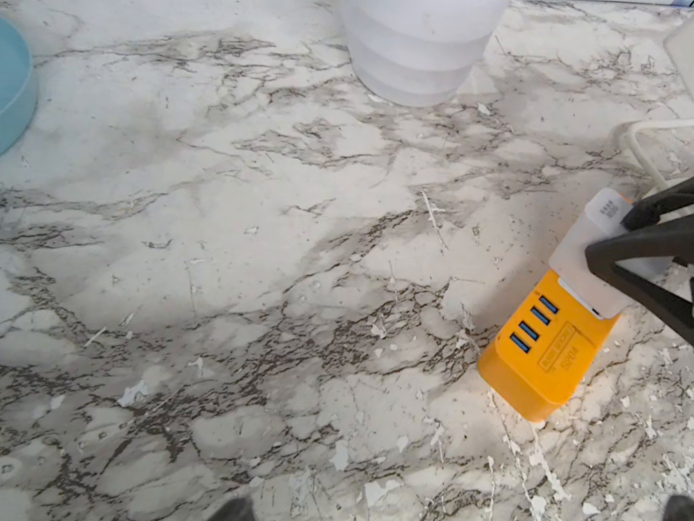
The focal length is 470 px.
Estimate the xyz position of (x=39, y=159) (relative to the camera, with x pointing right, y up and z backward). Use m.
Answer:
(-0.169, 0.055, -0.313)

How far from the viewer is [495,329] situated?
27.8 cm

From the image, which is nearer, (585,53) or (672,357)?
(672,357)

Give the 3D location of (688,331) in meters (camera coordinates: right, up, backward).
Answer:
(0.137, -0.027, -0.166)

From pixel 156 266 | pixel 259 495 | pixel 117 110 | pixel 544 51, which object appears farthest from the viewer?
pixel 544 51

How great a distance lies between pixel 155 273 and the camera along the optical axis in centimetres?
28.4

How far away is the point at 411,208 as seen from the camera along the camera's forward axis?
1.036ft

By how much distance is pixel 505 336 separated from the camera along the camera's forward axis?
23.7 cm

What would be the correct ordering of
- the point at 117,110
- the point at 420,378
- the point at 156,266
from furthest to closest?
the point at 117,110 → the point at 156,266 → the point at 420,378

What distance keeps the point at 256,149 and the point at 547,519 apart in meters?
0.271

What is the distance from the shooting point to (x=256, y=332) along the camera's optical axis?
10.63 inches

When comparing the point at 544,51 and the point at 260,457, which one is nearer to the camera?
the point at 260,457

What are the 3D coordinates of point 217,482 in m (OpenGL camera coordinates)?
(-0.056, -0.095, -0.236)

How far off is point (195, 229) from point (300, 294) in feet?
0.234

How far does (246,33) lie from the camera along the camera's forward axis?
384 millimetres

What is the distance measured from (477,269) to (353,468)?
0.134 m

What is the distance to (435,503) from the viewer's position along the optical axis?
232mm

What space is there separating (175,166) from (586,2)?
0.452 meters

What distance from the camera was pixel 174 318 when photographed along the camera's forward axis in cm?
27.2

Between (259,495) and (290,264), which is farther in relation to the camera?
(290,264)

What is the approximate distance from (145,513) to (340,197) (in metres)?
0.184

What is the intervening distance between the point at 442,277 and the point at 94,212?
7.86 inches

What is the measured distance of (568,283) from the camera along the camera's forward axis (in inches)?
9.52
